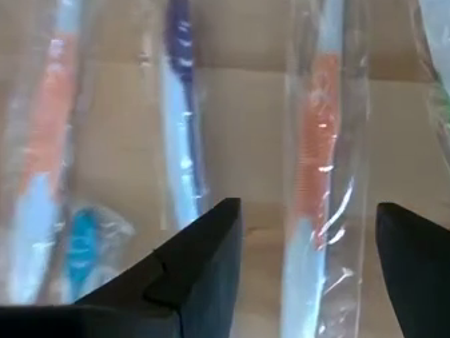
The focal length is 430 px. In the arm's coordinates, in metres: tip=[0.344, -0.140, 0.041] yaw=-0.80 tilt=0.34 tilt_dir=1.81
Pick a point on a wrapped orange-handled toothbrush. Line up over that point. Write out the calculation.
Wrapped orange-handled toothbrush: pixel (317, 152)
Where the gripper would land: (328, 188)
Gap right in the image ≈ -0.004 m
Gap up in the image ≈ 0.012 m
Image right, in the arm's axes = (cos(yaw), sin(yaw)) = (cos(-0.80), sin(-0.80)) = (0.697, -0.717)
Image up, in the arm's axes = (-sin(yaw), cos(yaw)) = (0.717, 0.697)
Move = gap right × image right + gap up × image up = -0.004 × (0.697, -0.717) + 0.012 × (0.717, 0.697) = (0.006, 0.011) m
Goal = tip + move = (0.344, -0.140) + (0.006, 0.011) = (0.350, -0.129) m
Length of the move = √(0.006² + 0.011²) = 0.013 m
Lined up to begin with (within 0.02 m)? 0.013 < 0.02, so yes
